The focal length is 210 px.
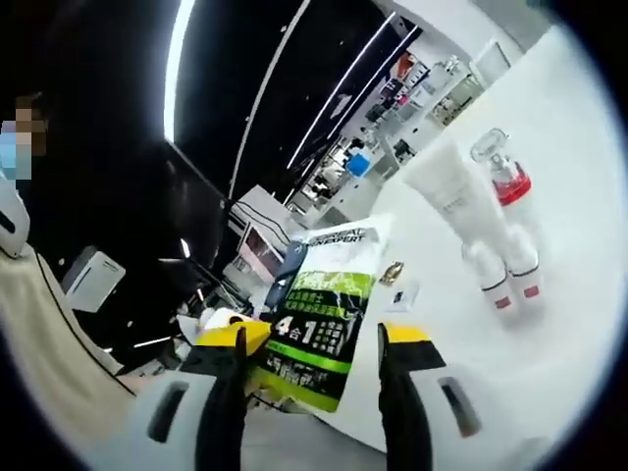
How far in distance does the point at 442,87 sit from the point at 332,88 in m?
2.693

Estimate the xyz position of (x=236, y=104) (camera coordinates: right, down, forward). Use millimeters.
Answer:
(-1029, -1812, 2309)

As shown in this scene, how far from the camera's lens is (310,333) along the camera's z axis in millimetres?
121

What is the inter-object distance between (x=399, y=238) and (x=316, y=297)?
1.533 feet

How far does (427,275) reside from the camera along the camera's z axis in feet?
1.087

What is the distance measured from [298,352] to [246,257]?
85.3 cm

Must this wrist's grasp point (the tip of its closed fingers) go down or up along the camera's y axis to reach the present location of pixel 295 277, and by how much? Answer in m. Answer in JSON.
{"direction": "up", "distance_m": 0.021}

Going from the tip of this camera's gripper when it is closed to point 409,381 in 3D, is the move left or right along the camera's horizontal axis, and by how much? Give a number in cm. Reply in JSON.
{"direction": "right", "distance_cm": 2.3}

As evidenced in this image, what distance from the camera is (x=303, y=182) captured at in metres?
5.397

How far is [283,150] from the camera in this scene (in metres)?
4.614

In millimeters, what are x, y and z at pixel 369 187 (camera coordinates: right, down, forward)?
(795, -655, 2717)

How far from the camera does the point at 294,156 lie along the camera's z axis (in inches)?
202.64

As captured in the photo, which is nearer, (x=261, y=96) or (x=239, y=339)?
(x=239, y=339)

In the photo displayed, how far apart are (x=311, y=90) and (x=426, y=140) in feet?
8.983

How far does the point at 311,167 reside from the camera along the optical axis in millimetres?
5344

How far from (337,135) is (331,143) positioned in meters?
0.282

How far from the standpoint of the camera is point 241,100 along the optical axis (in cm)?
230.8

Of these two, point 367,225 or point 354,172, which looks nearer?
point 367,225

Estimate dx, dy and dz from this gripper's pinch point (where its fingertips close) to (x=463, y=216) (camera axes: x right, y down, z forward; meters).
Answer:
(0.128, -0.073, 0.024)

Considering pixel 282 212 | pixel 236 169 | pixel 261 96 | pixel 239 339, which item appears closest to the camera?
pixel 239 339

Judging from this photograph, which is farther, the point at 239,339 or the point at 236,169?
the point at 236,169

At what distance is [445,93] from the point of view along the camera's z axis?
147.4 centimetres

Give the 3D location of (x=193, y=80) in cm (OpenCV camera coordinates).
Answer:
(-124.5, -163.7, 145.7)

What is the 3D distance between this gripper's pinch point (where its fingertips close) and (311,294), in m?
0.022

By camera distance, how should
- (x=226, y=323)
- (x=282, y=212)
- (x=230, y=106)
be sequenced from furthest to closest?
(x=282, y=212) → (x=230, y=106) → (x=226, y=323)

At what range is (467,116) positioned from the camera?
59.4 centimetres

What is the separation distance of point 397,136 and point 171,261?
9.445 ft
